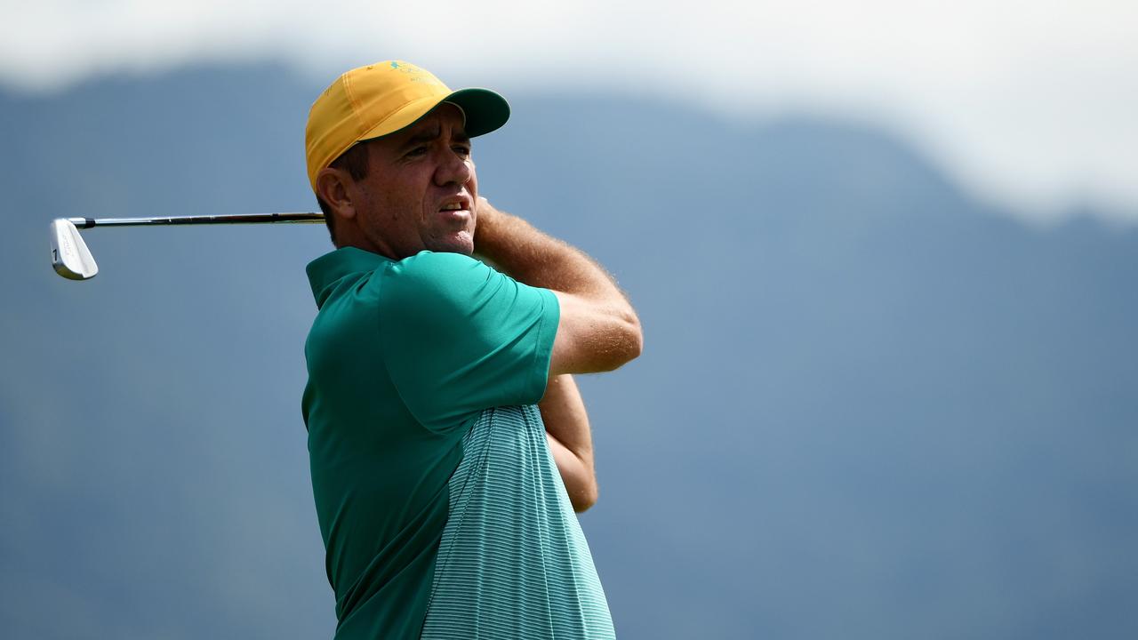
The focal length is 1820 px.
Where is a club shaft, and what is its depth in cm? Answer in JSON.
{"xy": [199, 221], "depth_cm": 260.3}
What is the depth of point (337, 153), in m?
2.17
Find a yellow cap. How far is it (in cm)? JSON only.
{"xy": [388, 108], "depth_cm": 213.7}
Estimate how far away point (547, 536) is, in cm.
195.9
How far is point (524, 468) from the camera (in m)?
1.99
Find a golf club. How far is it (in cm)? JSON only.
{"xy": [84, 259], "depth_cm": 261.9}
